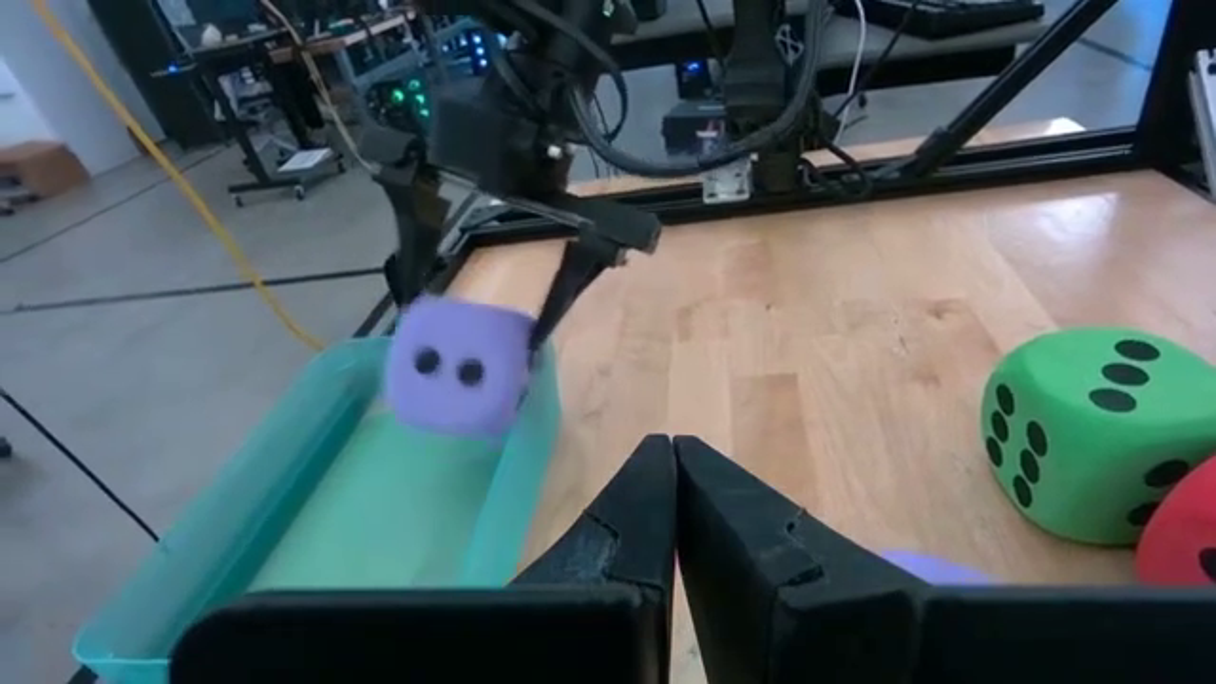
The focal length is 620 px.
Suppose each object is pasted where the other one was. Is the green die at pixel (x=1099, y=392) now to the right or left of the purple die at pixel (x=458, y=354)?
A) left
B) right
A
Listing them left to right as the camera sees them, which should I name first, the purple die at pixel (x=458, y=354) or the green die at pixel (x=1099, y=392)?
A) the purple die
B) the green die
A
Does the teal tray at pixel (x=352, y=502) come after or before the image centre in a left-to-right scan?
A) after
B) before
B
